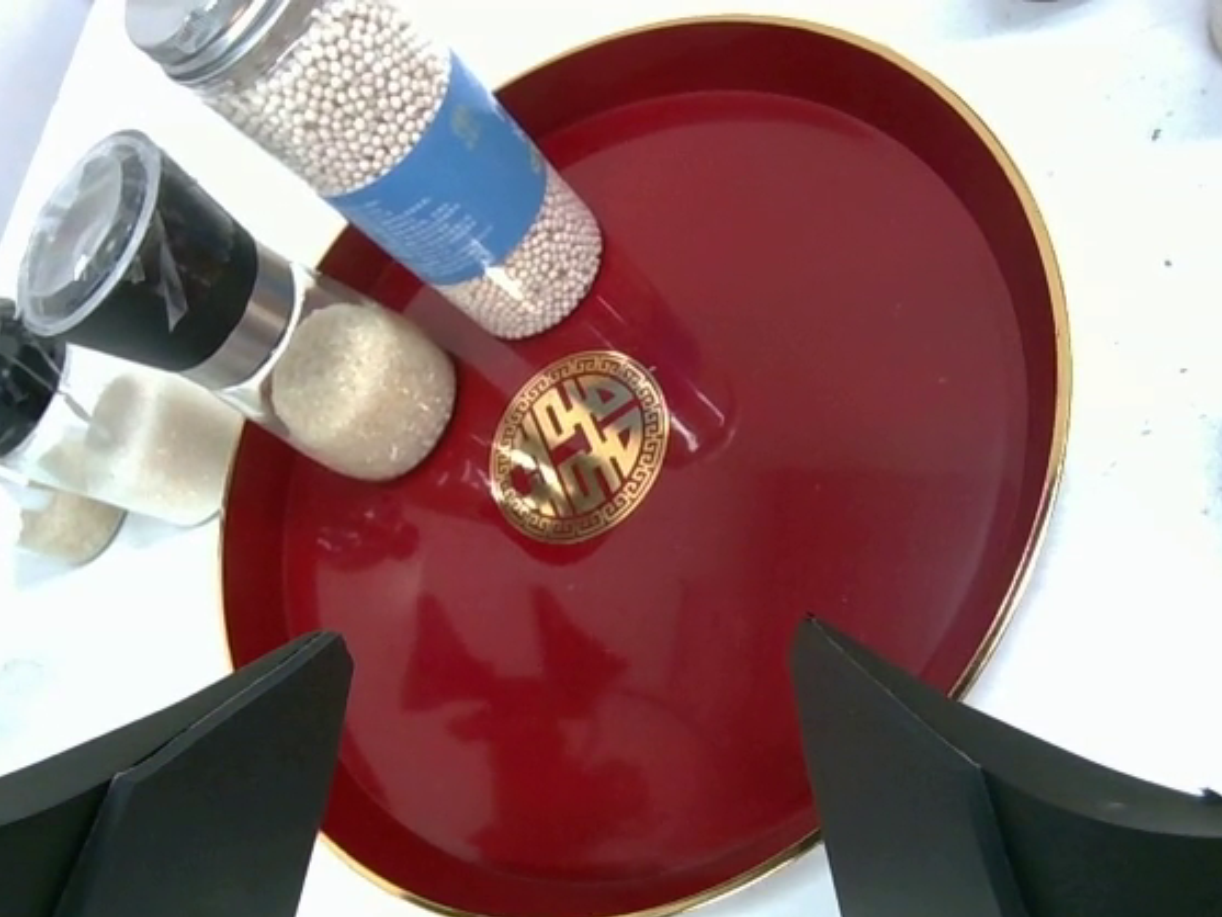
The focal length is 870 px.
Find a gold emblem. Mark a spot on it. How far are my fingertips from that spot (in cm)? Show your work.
Where the fingertips would meet: pixel (567, 646), depth: about 14.9 cm
Gold emblem: pixel (582, 439), depth: about 29.5 cm
Forward = object depth - fingertip depth = 29.5 - 14.9 = 14.6 cm
Right of the fingertips: about 0.0 cm
Down from the fingertips: about -5.1 cm
Total distance = sqrt(forward^2 + right^2 + down^2) = sqrt(14.6^2 + 0.0^2 + (-5.1)^2) = 15.5 cm
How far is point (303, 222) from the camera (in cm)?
41.9
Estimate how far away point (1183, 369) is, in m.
0.213
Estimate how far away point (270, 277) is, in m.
0.261
